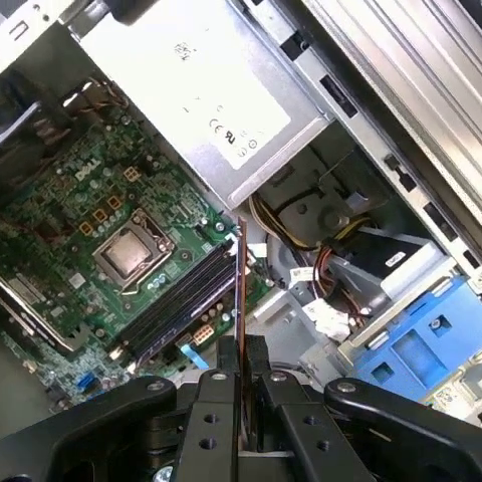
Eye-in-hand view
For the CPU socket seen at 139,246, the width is 6.7 centimetres.
